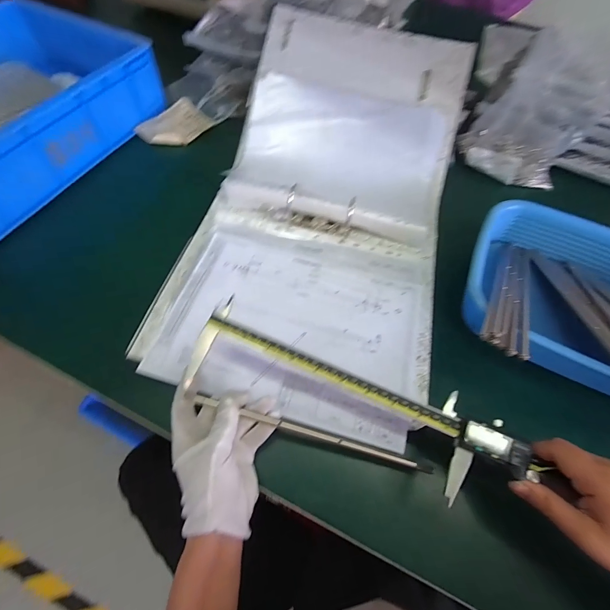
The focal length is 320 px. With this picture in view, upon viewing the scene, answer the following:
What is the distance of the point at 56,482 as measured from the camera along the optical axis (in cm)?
88.0

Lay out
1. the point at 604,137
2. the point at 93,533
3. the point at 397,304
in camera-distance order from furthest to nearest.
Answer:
the point at 93,533
the point at 604,137
the point at 397,304

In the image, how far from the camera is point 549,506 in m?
0.258

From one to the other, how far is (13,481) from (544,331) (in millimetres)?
1262

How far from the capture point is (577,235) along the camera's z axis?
430 mm

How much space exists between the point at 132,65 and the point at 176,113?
88 mm

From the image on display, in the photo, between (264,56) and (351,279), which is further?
(264,56)

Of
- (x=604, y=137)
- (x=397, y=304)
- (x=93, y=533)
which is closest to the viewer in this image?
(x=397, y=304)

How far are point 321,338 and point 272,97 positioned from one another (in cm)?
40.3

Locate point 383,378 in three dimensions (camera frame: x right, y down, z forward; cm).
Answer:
(8.9, 8.4, 36.1)

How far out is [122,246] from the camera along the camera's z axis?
614 millimetres

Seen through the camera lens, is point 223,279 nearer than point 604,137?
Yes

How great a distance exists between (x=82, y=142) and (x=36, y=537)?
3.193 feet

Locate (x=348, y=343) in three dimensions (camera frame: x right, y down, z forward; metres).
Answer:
(0.053, 0.047, 0.381)

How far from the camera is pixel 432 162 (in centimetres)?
49.5

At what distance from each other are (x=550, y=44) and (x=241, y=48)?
1.620 ft

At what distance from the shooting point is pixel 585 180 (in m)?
0.555

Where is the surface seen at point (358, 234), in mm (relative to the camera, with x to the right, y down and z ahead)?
(80, -105, 468)

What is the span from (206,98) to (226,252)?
1.175ft

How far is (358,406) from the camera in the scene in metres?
0.343

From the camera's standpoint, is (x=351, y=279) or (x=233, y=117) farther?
(x=233, y=117)

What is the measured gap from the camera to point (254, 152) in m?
0.508

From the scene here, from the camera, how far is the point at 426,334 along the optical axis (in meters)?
0.399
